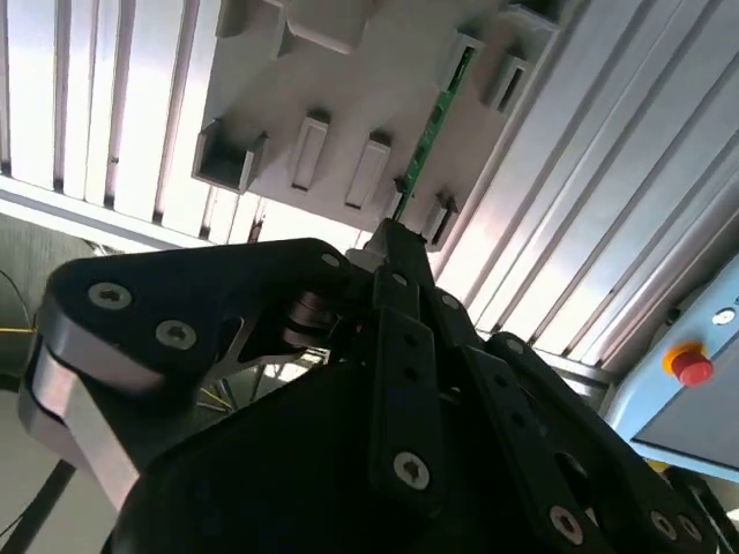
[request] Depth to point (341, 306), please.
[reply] I'd estimate 12 centimeters.
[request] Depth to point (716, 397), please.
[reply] I'd estimate 43 centimeters.
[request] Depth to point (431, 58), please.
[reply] I'd estimate 31 centimeters.
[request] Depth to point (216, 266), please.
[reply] I'd estimate 10 centimeters.
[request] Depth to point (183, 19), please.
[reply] I'd estimate 30 centimeters.
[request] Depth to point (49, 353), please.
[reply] I'd estimate 8 centimeters.
